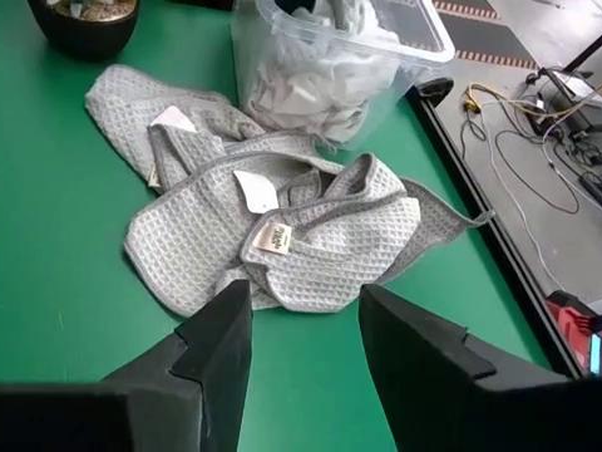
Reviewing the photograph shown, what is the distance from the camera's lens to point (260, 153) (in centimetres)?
38.1

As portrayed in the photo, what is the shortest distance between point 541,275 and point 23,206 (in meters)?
2.17

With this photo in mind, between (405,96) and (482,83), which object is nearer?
(405,96)

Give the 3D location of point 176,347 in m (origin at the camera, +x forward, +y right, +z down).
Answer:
(0.067, -0.021, 0.020)

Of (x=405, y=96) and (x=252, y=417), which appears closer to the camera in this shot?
(x=252, y=417)

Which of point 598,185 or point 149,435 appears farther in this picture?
point 598,185

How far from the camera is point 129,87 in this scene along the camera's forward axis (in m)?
0.40

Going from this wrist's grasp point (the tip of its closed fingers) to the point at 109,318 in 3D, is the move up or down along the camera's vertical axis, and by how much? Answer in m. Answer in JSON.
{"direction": "down", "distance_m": 0.050}

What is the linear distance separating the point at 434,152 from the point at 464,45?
3.00 meters

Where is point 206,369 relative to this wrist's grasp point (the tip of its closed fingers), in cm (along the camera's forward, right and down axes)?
(-5.0, -1.6, 0.3)

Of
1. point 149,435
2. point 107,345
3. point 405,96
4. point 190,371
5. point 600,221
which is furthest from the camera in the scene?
point 600,221

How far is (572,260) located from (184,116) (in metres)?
2.31

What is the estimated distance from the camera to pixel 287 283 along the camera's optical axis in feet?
1.13

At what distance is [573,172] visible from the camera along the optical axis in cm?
267.0

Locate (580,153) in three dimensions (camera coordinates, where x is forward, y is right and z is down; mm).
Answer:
(2832, 1851, -481)

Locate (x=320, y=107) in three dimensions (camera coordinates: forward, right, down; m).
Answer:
(0.401, 0.018, -0.116)

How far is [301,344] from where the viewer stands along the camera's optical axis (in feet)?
1.13

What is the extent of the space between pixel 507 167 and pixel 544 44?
2.05m

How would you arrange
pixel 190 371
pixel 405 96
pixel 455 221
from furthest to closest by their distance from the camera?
pixel 405 96, pixel 455 221, pixel 190 371

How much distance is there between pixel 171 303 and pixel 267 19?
0.24 meters

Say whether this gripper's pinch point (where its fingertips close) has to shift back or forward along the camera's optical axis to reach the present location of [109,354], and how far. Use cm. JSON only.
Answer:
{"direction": "forward", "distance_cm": 17.0}

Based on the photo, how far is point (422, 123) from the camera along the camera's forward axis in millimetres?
597

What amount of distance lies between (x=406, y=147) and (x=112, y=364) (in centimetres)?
44.1

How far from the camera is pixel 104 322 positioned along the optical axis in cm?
29.0

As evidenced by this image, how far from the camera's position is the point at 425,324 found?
0.262 ft

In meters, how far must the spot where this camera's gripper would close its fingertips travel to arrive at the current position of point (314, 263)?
0.24

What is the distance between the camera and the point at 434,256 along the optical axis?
0.47m
